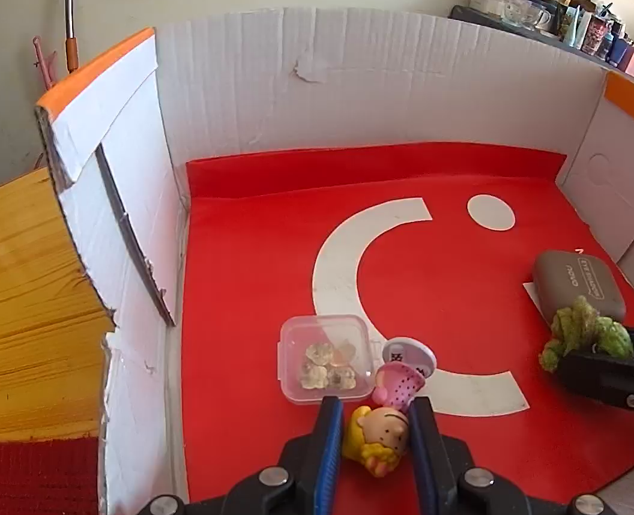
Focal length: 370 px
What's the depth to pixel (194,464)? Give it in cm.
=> 10.9
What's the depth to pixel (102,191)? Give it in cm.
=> 10.0
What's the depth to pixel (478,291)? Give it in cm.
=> 16.8
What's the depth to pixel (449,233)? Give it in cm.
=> 19.7
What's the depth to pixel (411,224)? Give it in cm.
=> 20.0
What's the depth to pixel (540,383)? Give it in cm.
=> 13.0
